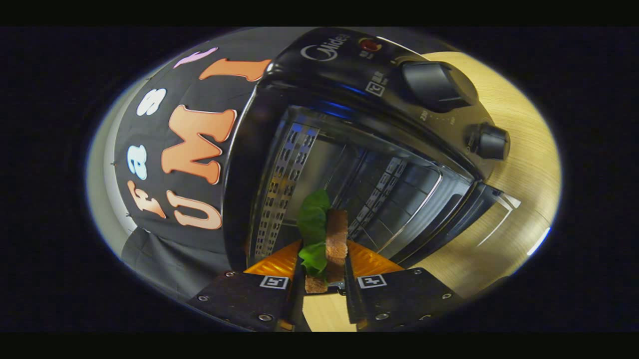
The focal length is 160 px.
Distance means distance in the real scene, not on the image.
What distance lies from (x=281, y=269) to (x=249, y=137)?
0.092 metres

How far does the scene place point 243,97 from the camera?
0.379 metres

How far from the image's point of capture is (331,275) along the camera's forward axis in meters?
0.105

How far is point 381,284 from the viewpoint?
0.063m

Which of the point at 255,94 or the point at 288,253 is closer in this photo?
the point at 255,94

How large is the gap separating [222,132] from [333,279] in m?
0.530

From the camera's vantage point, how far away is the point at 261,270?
8.4 cm

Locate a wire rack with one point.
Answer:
(389,199)

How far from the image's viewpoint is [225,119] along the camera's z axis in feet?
1.314

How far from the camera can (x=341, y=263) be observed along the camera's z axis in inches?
4.09

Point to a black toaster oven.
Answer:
[349,70]

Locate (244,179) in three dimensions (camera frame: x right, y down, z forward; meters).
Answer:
(-0.048, -0.005, 0.090)

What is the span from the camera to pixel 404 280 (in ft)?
0.203

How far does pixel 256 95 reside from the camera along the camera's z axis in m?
0.064

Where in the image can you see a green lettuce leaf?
[313, 224]

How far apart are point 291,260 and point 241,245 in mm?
50

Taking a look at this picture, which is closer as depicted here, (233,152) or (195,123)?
(233,152)

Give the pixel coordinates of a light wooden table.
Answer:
(519,164)

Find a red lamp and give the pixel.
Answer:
[370, 45]

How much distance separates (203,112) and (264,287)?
21.89 inches

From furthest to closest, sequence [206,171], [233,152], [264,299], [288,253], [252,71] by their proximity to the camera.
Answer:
[206,171], [252,71], [288,253], [233,152], [264,299]

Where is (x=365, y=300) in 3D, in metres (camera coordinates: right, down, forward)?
(0.018, 0.056, 0.052)
